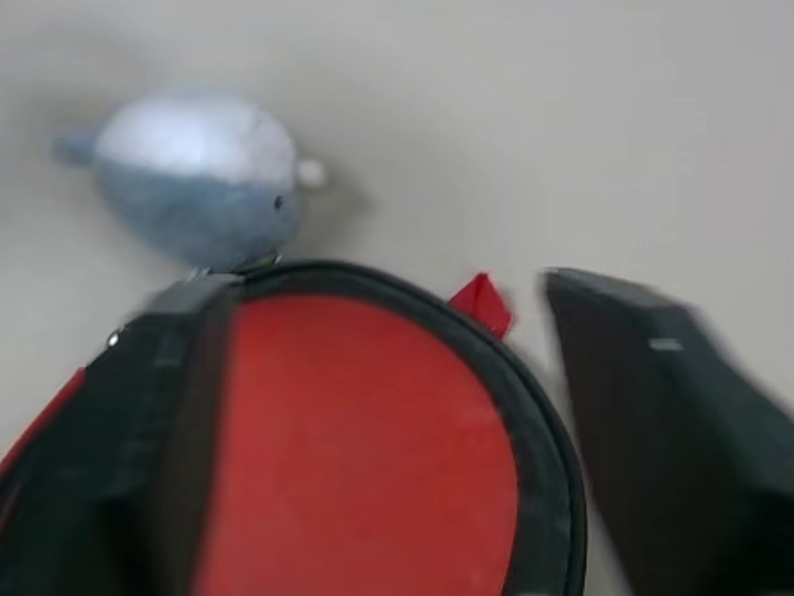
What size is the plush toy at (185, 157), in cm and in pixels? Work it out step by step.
True size ≈ 7.7 cm
Edges: (131, 103), (278, 250)
Apparent size = √((278 - 131)² + (250 - 103)²) = 208 px
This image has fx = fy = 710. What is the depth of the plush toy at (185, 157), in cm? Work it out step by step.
Distance = focal length × true size / apparent size = 710 × 7.7 / 208 = 26.3 cm
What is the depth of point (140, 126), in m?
0.26
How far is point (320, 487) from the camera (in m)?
0.21
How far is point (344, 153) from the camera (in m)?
0.32
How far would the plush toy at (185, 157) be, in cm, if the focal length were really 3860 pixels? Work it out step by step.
Distance = focal length × true size / apparent size = 3860 × 7.7 / 208 = 142.9 cm
